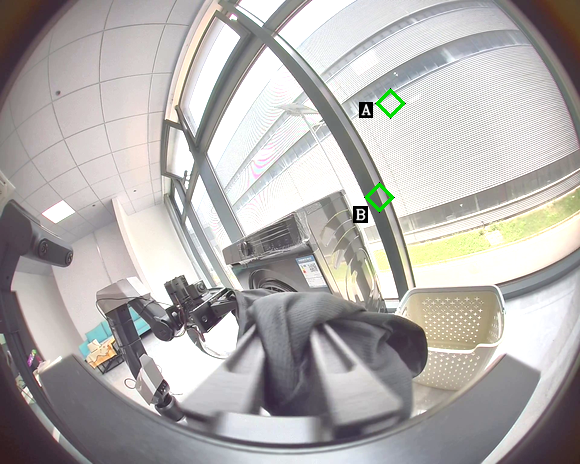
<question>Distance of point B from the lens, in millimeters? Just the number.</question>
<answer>554</answer>
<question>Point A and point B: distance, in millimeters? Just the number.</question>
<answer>446</answer>
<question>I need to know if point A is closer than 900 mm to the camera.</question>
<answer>yes</answer>
